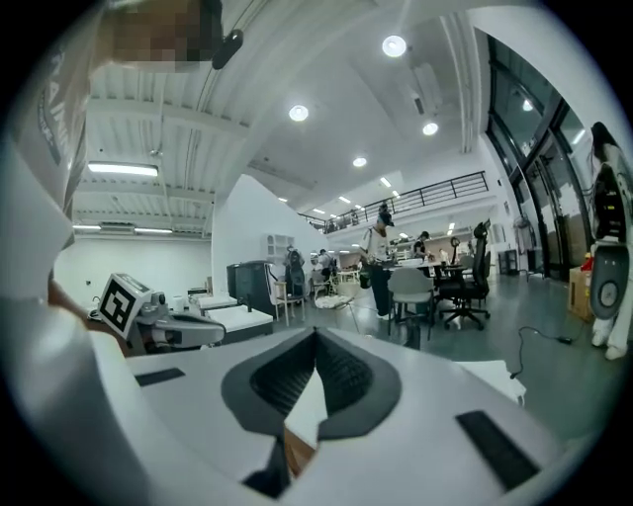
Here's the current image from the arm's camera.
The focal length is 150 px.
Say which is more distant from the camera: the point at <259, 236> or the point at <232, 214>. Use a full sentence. Of the point at <259, 236> and the point at <232, 214>, the more distant from the viewpoint is the point at <259, 236>.
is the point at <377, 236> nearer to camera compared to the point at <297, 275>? yes
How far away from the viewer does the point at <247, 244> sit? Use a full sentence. From where the picture was taken, the point at <247, 244> is about 321 centimeters away.
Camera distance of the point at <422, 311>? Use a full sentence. From the look of it, the point at <422, 311> is 183 centimeters from the camera.
